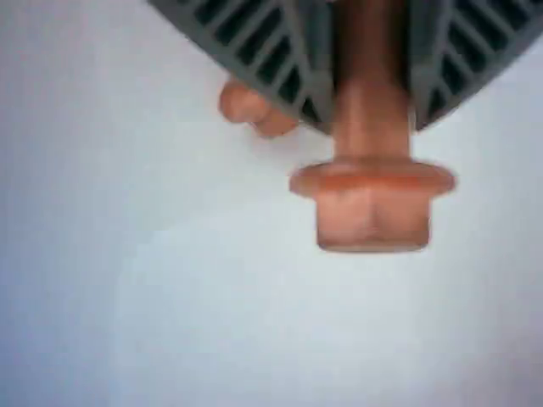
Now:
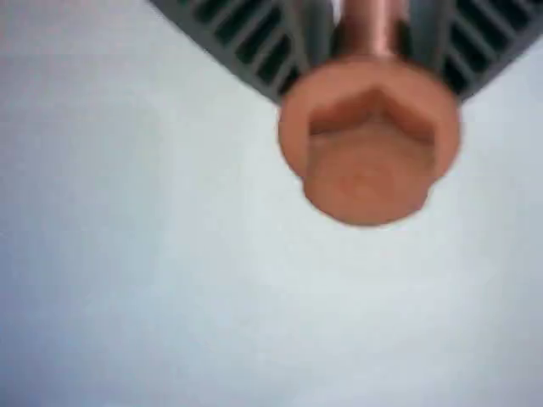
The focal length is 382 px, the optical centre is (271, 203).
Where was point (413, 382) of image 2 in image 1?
out of view
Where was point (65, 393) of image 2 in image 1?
out of view
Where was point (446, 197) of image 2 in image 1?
out of view
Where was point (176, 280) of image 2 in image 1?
out of view
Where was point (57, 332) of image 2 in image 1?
out of view
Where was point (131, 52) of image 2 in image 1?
[108, 317]
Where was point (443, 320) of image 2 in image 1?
out of view
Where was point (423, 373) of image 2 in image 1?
out of view
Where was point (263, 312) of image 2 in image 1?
out of view
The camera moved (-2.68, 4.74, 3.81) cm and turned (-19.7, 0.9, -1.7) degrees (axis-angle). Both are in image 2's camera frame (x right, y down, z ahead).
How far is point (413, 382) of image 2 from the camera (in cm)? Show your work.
Match in image 1: out of view, so can't triangulate
Depth ≈ 25.5 cm
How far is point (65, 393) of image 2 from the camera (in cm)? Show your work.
Match in image 1: out of view, so can't triangulate
Depth ≈ 26.3 cm
